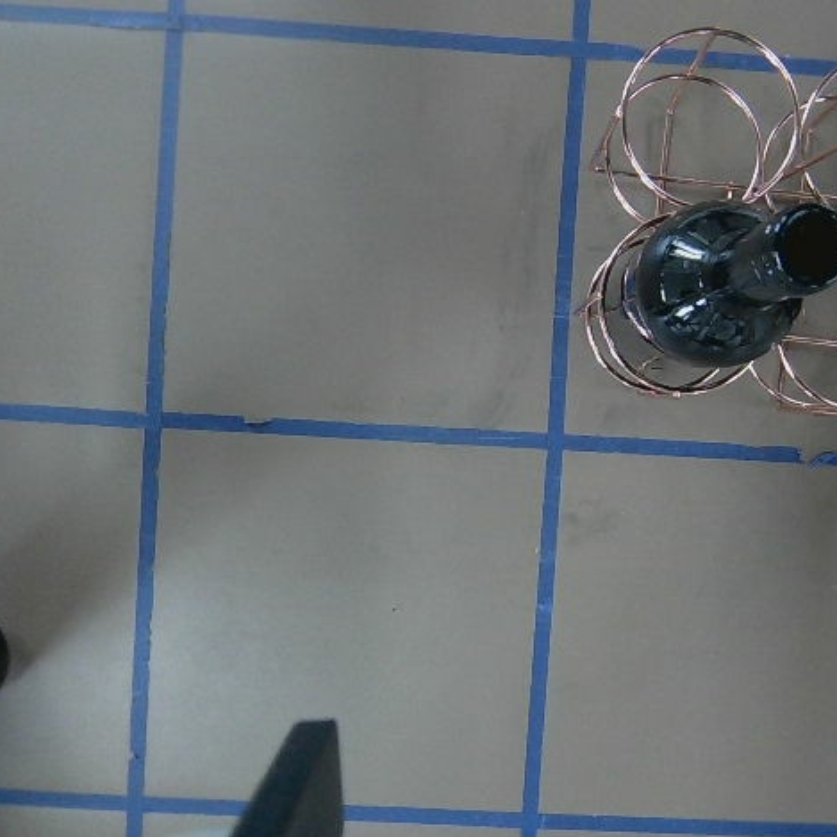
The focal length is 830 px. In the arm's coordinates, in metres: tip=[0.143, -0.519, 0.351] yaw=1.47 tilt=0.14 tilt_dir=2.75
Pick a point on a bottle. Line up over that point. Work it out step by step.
Bottle: at (725, 275)
Going straight down, the gripper lands at: (525, 534)
Error right in the image ≈ 0.071 m
Error up in the image ≈ 0.116 m
Image right, in the arm's axes = (cos(yaw), sin(yaw)) = (cos(1.47), sin(1.47)) = (0.101, 0.995)
Image up, in the arm's axes = (-sin(yaw), cos(yaw)) = (-0.995, 0.101)
Move = error right × image right + error up × image up = 0.071 × (0.101, 0.995) + 0.116 × (-0.995, 0.101) = (-0.108, 0.082) m
Target = tip + move = (0.143, -0.519) + (-0.108, 0.082) = (0.035, -0.437) m
Distance to move = √((-0.108)² + 0.082²) = 0.136 m
Lined up to begin with (within 0.02 m)? 0.136 ≥ 0.02, so no
